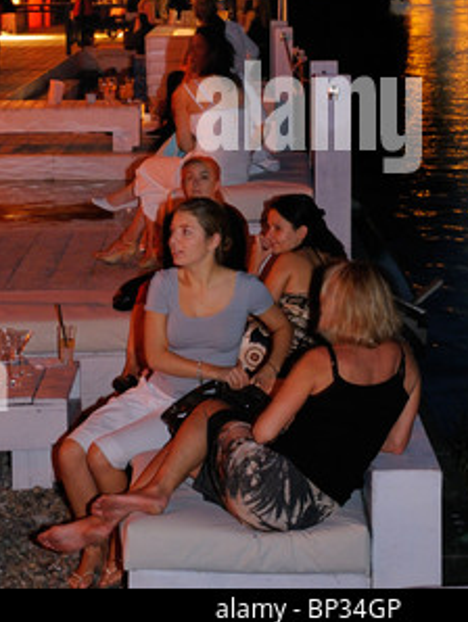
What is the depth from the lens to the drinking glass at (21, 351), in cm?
604.7
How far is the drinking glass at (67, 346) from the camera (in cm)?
626.2
